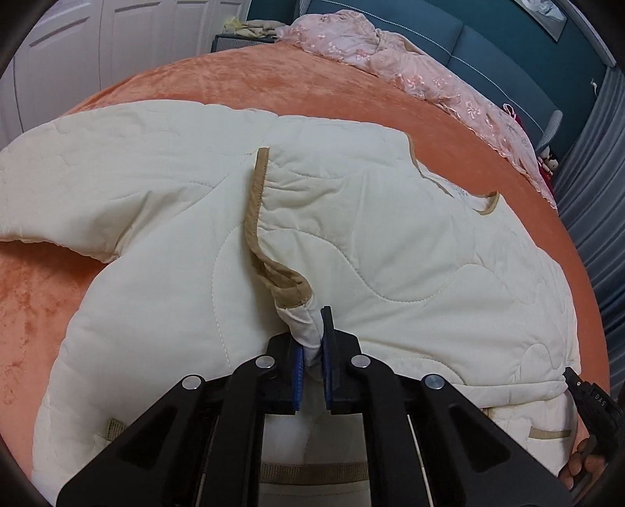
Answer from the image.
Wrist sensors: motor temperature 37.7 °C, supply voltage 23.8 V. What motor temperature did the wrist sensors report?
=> The motor temperature was 37.7 °C.
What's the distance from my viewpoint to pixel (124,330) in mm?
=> 71 mm
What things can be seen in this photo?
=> A cream quilted jacket with tan trim, a bed with an orange cover and a blue headboard, a pink patterned cloth, a grey-blue curtain, white panelled doors, and black grippers with part of a hand are in view.
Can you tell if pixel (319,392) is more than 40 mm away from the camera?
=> yep
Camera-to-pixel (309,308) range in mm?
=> 96 mm
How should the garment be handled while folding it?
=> Grip the padded fabric firmly but gently, and fold it slowly so it doesn't slip or bunch up.
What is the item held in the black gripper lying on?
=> It is lying on an orange bed cover.
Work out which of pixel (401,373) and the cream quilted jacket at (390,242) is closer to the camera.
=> pixel (401,373)
